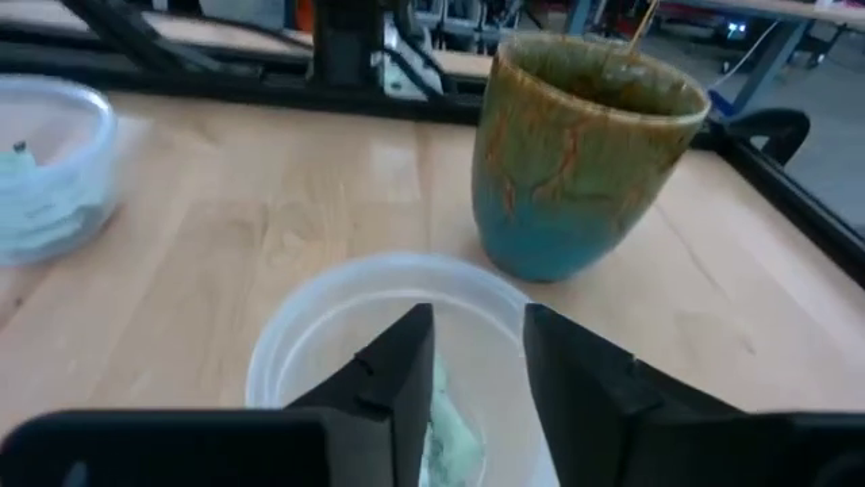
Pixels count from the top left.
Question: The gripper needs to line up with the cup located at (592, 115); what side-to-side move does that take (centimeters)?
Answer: Just about 4.9cm right.

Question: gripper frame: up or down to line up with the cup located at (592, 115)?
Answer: It's up in the gripper's frame.

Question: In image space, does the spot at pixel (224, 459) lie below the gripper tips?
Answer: Yes.

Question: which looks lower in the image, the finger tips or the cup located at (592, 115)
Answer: The finger tips are lower in the image.

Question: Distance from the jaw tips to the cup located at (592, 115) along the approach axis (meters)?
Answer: Still 0.076m.

